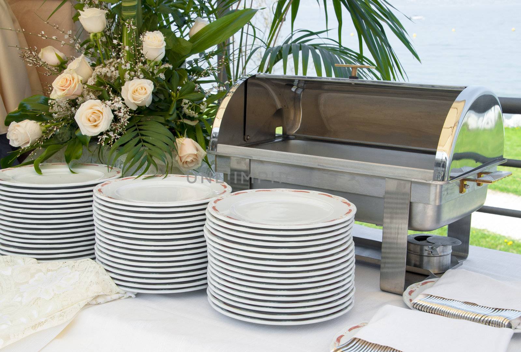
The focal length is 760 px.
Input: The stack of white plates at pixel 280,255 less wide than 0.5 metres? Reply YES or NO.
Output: YES
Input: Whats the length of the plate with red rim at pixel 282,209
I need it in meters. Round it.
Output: My estimate is 0.3 metres.
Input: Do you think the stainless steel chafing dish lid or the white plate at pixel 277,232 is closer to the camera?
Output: The white plate is closest.
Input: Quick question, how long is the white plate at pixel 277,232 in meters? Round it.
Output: Somewhere around 0.2 metres.
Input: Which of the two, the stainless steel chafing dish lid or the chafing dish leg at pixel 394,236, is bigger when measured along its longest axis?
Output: Larger one: the stainless steel chafing dish lid.
